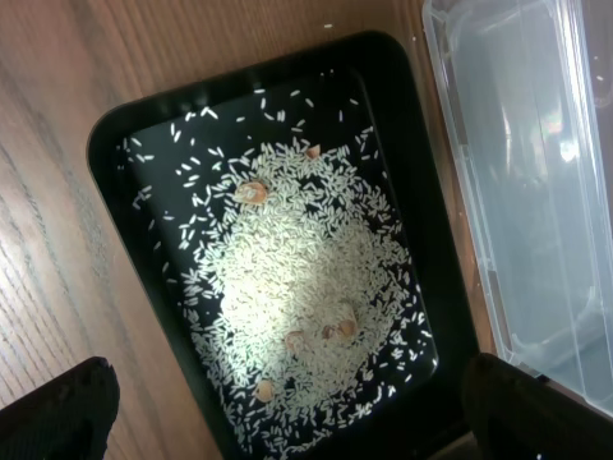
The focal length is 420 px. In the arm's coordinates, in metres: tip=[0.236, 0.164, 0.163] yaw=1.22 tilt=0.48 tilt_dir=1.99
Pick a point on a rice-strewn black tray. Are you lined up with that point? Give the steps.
Rice-strewn black tray: pixel (350, 76)
Spot straight below the gripper: (187, 248)
Offset right in the image ≈ 0.109 m
Offset up in the image ≈ 0.112 m
Image right, in the arm's axes = (cos(yaw), sin(yaw)) = (cos(1.22), sin(1.22)) = (0.344, 0.939)
Image up, in the arm's axes = (-sin(yaw), cos(yaw)) = (-0.939, 0.344)
Move = offset right × image right + offset up × image up = 0.109 × (0.344, 0.939) + 0.112 × (-0.939, 0.344) = (-0.068, 0.141) m
Goal = tip + move = (0.236, 0.164) + (-0.068, 0.141) = (0.168, 0.305) m
Length of the move = √((-0.068)² + 0.141²) = 0.157 m
Lined up (within 0.02 m)? 0.157 ≥ 0.02, so no
